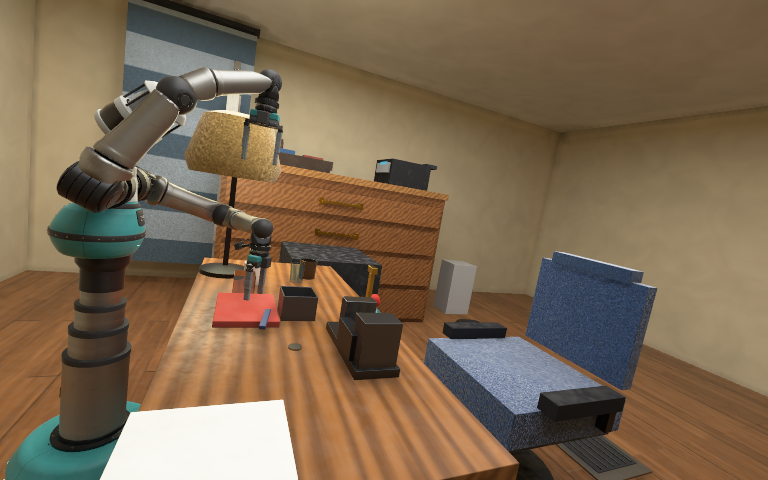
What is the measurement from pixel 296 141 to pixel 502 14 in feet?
8.068

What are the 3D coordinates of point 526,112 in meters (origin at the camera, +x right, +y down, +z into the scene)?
(1.980, -1.772, 4.779)

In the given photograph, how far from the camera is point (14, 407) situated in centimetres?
160.3

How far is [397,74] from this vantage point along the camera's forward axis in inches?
162.50

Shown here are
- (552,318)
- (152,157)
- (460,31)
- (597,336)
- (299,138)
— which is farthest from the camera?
(299,138)

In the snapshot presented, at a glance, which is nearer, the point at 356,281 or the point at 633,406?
the point at 356,281

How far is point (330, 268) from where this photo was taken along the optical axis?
2.082 metres

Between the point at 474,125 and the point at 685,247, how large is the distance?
9.486 feet

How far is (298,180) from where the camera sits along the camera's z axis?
2906 millimetres

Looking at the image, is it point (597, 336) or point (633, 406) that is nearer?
point (597, 336)

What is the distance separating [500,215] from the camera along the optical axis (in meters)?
5.346

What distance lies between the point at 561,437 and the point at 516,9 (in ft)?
8.777

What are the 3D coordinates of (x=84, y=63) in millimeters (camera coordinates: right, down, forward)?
(-2782, -1639, 3195)

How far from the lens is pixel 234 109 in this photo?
3.196 metres

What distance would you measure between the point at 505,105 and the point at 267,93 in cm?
434.6

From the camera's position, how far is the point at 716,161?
3670 millimetres

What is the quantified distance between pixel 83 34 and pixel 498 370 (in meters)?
4.402

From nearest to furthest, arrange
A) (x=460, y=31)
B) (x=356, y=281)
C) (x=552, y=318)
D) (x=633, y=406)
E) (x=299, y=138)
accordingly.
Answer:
(x=552, y=318) → (x=356, y=281) → (x=633, y=406) → (x=460, y=31) → (x=299, y=138)

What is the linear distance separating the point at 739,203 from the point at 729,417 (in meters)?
2.133

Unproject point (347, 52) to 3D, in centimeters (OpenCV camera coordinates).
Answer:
(-39.4, -202.5, 371.4)

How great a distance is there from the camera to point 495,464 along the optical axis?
0.671m

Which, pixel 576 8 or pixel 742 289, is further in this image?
pixel 742 289

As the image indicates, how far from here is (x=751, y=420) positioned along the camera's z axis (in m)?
2.651
